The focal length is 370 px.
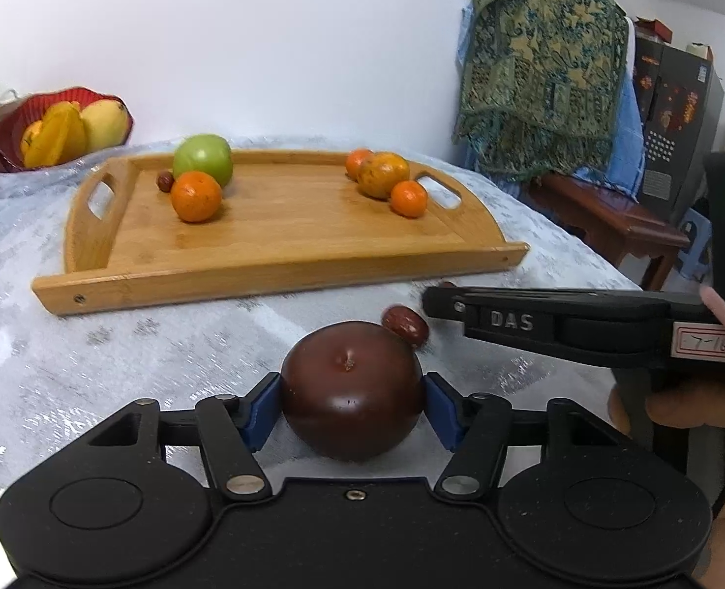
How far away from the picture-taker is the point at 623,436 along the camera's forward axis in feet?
0.226

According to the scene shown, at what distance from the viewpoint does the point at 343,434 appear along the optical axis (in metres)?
0.122

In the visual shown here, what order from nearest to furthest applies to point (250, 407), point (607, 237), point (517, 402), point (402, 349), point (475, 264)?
point (250, 407) < point (402, 349) < point (517, 402) < point (475, 264) < point (607, 237)

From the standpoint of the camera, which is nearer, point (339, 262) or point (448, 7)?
point (339, 262)

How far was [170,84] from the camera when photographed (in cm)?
53.6

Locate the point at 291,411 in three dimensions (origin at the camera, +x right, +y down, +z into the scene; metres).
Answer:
(-0.026, 0.043, 0.130)

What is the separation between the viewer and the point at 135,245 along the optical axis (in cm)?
22.9

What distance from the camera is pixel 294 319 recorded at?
21.9 centimetres

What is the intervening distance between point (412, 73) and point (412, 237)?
0.596m

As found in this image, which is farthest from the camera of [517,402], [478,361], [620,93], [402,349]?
[620,93]

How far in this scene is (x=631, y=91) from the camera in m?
0.791

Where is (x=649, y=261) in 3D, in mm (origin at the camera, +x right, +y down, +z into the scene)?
(830, -92, 818)

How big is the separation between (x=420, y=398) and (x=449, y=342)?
10.0 cm

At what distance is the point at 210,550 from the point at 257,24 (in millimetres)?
754

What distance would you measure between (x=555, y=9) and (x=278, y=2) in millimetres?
668

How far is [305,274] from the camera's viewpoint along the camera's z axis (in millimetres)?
227

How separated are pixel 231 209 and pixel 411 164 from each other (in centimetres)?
23.4

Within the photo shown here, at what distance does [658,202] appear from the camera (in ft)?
7.039

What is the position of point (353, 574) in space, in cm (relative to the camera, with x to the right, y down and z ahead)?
(-0.1, 4.0, 4.1)

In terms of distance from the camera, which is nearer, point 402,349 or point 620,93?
point 402,349

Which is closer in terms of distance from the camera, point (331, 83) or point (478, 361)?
point (478, 361)

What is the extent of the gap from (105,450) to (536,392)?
0.219m

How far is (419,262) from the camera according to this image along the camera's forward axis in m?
0.262
